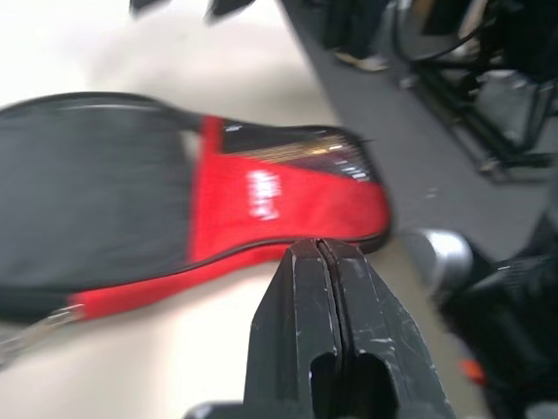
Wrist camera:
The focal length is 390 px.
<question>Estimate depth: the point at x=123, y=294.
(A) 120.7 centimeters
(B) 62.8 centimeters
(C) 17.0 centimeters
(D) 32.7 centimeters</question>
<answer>(C) 17.0 centimeters</answer>
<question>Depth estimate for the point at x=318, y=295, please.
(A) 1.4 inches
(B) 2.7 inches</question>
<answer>(B) 2.7 inches</answer>
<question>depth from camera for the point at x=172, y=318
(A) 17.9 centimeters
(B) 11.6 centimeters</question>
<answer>(A) 17.9 centimeters</answer>
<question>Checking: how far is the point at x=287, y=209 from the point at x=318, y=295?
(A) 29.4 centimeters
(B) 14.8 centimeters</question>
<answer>(B) 14.8 centimeters</answer>
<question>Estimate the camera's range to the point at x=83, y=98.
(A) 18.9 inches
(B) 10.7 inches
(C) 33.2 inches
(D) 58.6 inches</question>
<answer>(B) 10.7 inches</answer>
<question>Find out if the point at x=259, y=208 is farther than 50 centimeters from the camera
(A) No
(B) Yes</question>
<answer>(A) No</answer>
